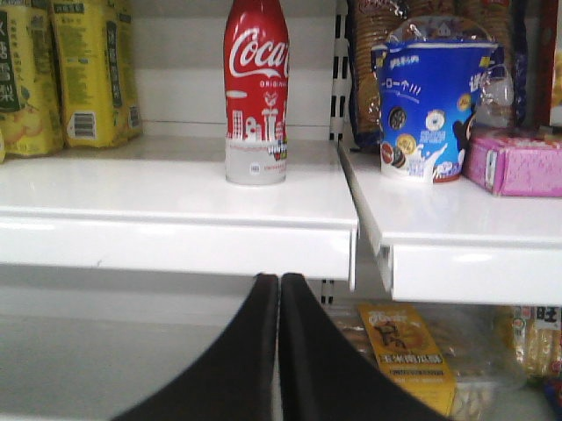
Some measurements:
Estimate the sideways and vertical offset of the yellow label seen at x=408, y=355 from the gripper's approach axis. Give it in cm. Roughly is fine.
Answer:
right by 14 cm; down by 25 cm
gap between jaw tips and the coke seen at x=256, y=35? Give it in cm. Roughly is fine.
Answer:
25 cm
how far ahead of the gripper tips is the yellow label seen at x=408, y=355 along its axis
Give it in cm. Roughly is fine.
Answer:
27 cm
